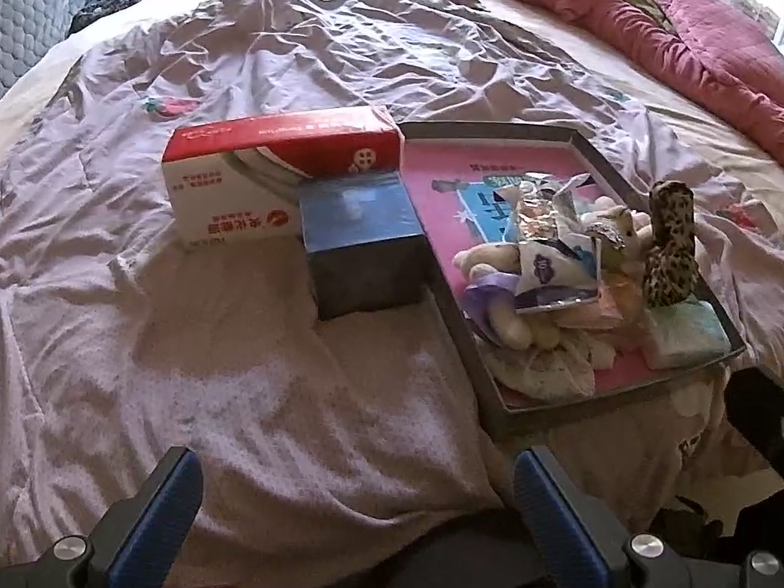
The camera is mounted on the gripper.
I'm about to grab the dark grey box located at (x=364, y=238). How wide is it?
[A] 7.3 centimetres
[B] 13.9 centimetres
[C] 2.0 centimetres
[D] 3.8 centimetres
A
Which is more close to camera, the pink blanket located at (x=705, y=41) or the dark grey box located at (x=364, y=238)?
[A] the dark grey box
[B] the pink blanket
A
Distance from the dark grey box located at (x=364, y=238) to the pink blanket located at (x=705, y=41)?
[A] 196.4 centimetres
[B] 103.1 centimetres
B
